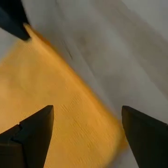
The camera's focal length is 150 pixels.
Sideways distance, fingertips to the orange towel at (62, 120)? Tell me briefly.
Maybe 23 mm left.
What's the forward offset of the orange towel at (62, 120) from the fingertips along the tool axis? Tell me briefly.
Roughly 39 mm ahead of the tips.
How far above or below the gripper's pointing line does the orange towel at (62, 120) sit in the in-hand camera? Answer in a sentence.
I'd say 33 mm down.
